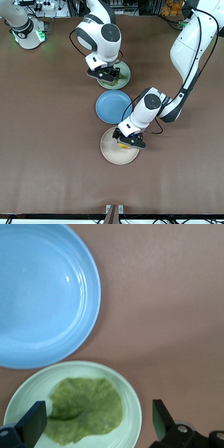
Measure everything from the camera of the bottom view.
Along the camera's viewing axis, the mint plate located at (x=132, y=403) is 10.8 inches out.
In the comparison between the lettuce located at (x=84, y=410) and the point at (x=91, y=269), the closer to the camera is the point at (x=91, y=269).
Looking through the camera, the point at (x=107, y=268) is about 10.4 inches away.
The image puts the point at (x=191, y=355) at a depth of 11.9 inches.
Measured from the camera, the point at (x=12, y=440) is 3.8 inches away.
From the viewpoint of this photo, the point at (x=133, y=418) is 11.0 inches away.
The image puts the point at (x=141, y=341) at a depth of 11.3 inches.
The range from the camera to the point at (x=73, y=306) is 10.0 inches.
